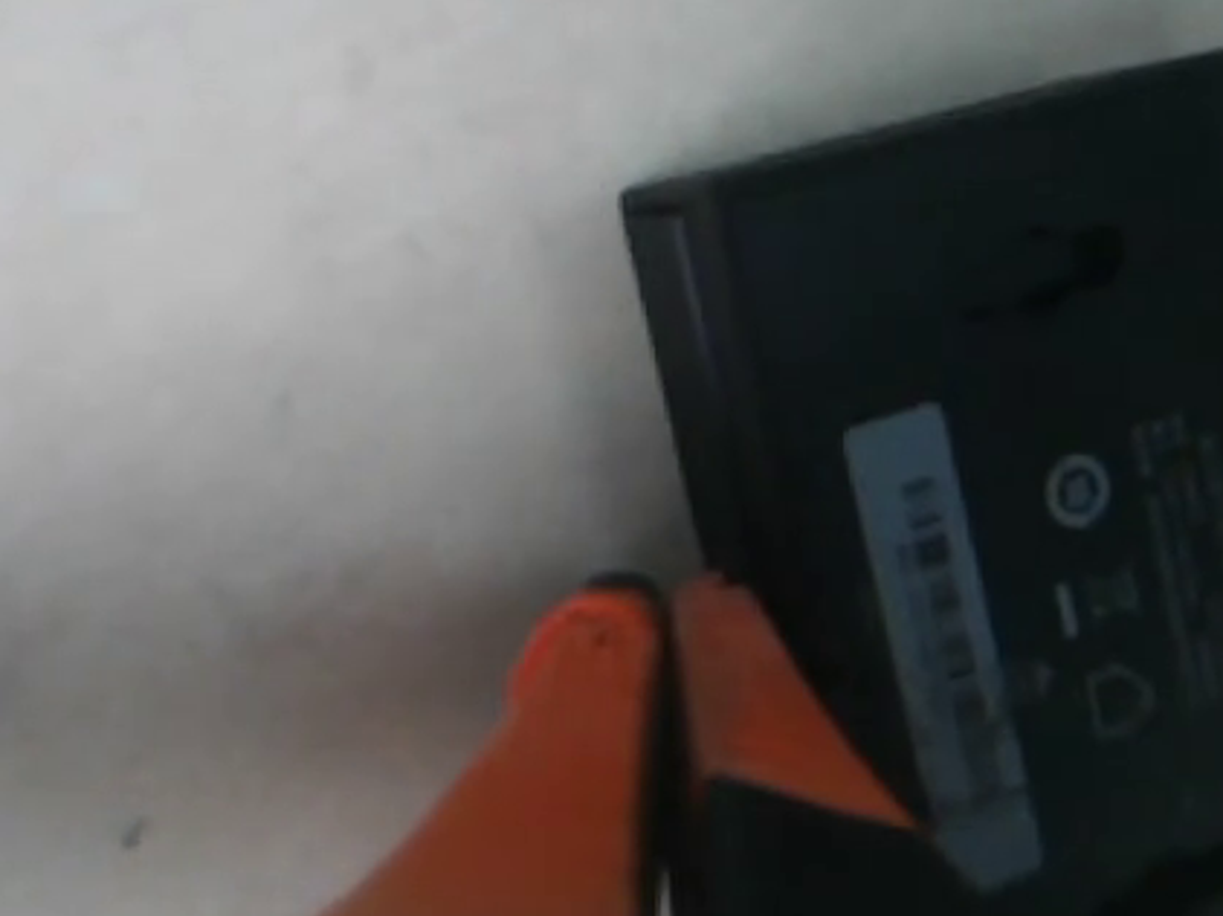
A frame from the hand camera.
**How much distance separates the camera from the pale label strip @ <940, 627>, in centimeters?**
Its depth is about 11.1 cm.

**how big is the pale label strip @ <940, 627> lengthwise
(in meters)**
That's around 0.038 m.

